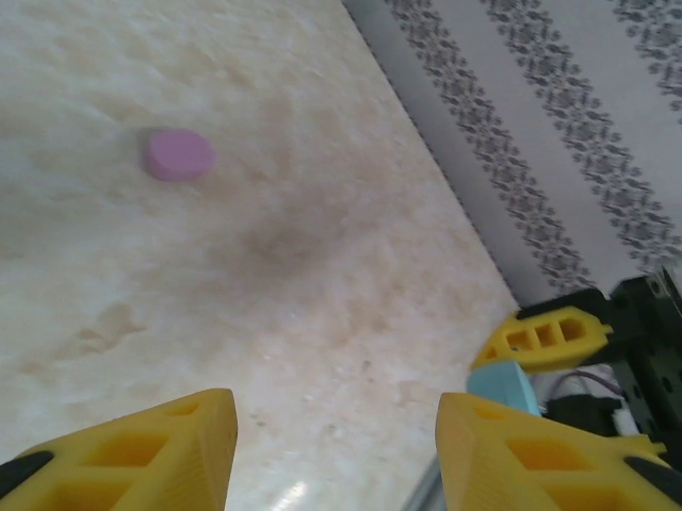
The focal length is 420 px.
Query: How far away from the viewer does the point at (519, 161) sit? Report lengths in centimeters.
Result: Approximately 71.7 cm.
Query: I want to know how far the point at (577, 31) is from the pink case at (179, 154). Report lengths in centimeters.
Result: Close to 60.5 cm.
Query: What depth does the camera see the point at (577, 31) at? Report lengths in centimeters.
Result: Somewhere near 61.2 cm.
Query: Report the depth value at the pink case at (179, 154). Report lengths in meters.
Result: 0.364 m or so.
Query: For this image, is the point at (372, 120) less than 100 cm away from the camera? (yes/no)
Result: Yes.
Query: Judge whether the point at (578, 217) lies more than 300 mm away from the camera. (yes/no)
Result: Yes.
